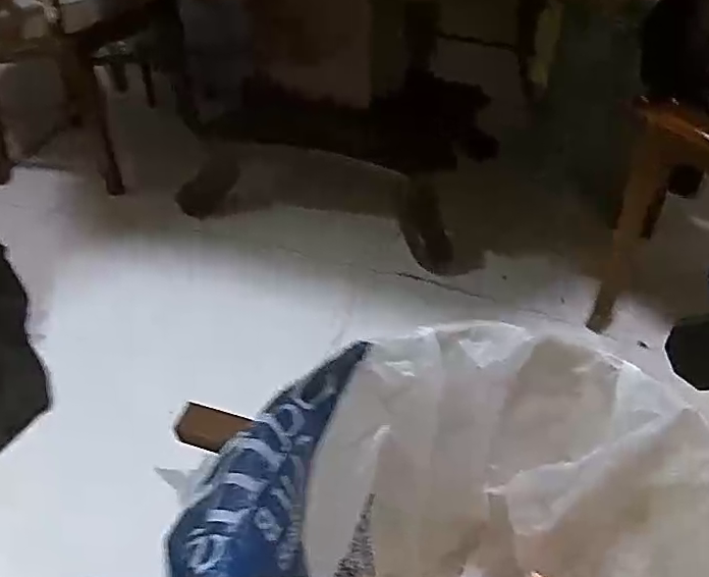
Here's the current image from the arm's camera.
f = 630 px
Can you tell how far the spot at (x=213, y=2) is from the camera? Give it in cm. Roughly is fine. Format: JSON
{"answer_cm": 138}
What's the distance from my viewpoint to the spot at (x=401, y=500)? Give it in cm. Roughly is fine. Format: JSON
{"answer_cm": 33}
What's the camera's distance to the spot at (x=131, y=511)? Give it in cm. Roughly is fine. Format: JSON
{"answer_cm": 75}
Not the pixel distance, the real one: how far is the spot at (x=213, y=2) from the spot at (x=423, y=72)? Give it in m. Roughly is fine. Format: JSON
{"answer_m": 0.53}
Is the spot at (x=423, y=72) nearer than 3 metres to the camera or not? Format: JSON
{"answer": true}
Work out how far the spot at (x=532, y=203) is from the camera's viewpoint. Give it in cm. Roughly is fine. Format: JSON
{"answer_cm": 137}
